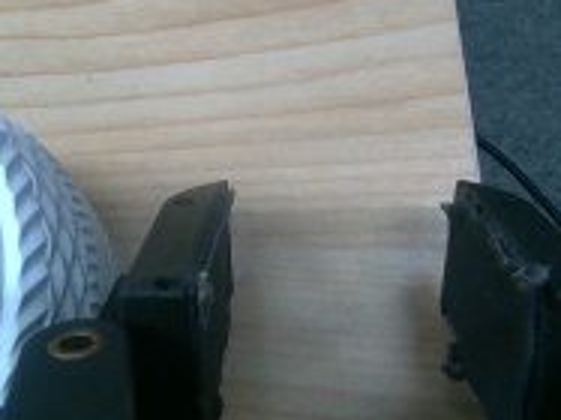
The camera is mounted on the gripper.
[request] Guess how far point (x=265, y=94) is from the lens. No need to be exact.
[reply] Around 137 mm.
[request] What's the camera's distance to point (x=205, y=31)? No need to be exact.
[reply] Around 146 mm.
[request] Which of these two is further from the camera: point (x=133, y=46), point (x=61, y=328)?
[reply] Point (x=133, y=46).
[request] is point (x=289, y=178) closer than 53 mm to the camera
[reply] No.
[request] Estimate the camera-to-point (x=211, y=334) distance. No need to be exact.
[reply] Around 78 mm.
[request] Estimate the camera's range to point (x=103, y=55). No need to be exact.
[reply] Around 143 mm.
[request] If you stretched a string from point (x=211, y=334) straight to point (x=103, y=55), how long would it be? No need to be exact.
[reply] Around 87 mm.
